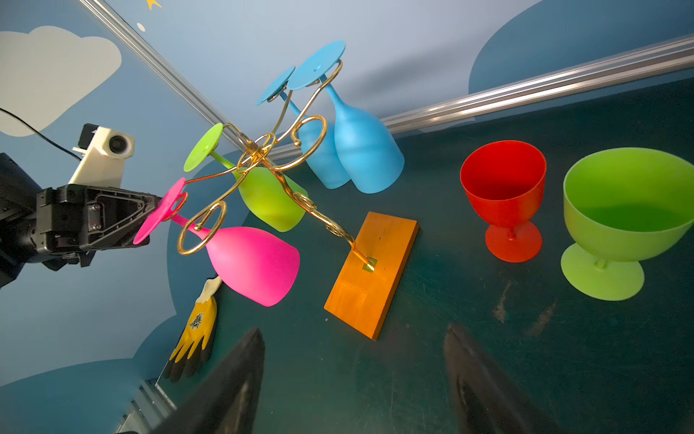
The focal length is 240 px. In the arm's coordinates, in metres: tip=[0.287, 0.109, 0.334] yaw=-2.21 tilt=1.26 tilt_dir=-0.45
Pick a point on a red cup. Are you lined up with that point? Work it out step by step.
Red cup: pixel (504, 169)
Going straight down, the gripper lands at: (481, 413)
Gap right in the picture ≈ 0.123 m
Gap up in the picture ≈ 0.221 m
Picture right, in the arm's axes = (cos(yaw), sin(yaw)) = (cos(-2.21), sin(-2.21)) = (-0.597, -0.803)
Picture up, in the arm's axes = (-sin(yaw), cos(yaw)) = (0.803, -0.597)
Move = gap right × picture right + gap up × picture up = 0.123 × (-0.597, -0.803) + 0.221 × (0.803, -0.597) = (0.104, -0.231) m
Target = tip + move = (0.287, 0.109) + (0.104, -0.231) = (0.391, -0.122) m
Length of the move = √(0.104² + (-0.231)²) = 0.253 m
Lined up (within 0.02 m)? 0.253 ≥ 0.02, so no
